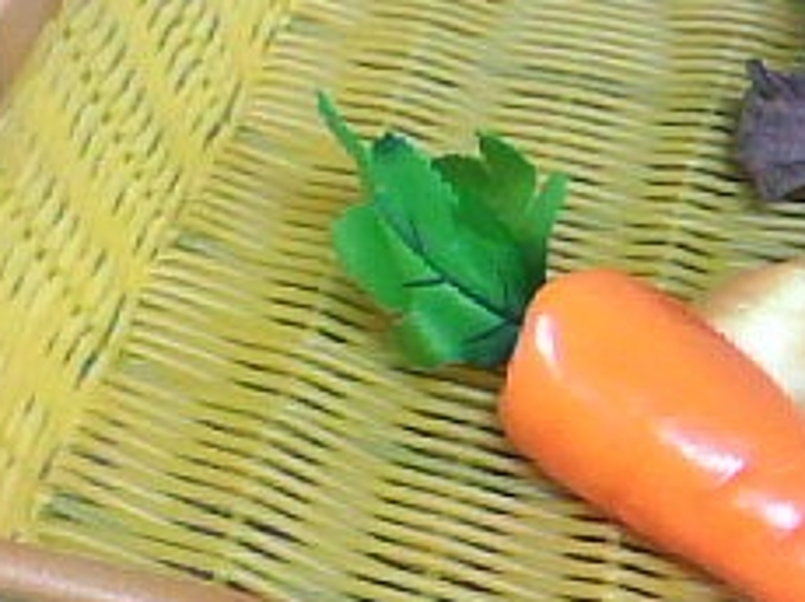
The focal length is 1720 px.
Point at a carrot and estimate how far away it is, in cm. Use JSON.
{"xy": [635, 407], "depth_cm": 31.2}
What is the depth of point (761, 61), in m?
0.432
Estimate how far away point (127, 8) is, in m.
0.361
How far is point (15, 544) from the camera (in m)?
0.238
